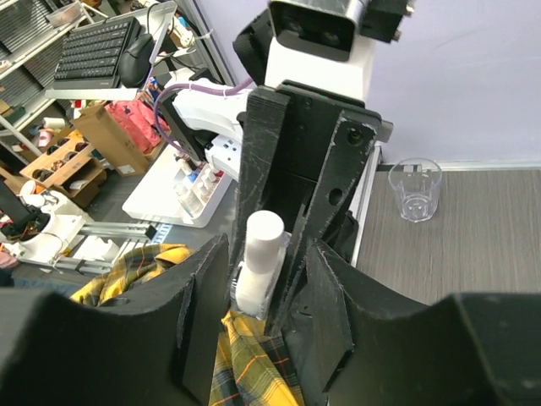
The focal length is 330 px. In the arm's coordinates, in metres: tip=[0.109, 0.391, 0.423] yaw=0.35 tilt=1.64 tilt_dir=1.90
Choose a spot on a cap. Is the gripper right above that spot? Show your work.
Cap: pixel (263, 238)
Spot straight below the gripper: (265, 242)
Error right in the picture ≈ 0.002 m
Error up in the picture ≈ -0.005 m
Picture right, in the arm's axes = (cos(yaw), sin(yaw)) = (cos(0.35), sin(0.35)) = (0.939, 0.343)
Picture up, in the arm's axes = (-sin(yaw), cos(yaw)) = (-0.343, 0.939)
Move = error right * picture right + error up * picture up = 0.002 * (0.939, 0.343) + (-0.005) * (-0.343, 0.939) = (0.004, -0.004) m
New position = tip + move = (0.109, 0.391) + (0.004, -0.004) = (0.113, 0.387) m
Distance to move = sqrt(0.004^2 + (-0.004)^2) = 0.006 m
Lined up (within 0.02 m)? 0.006 < 0.02, so yes
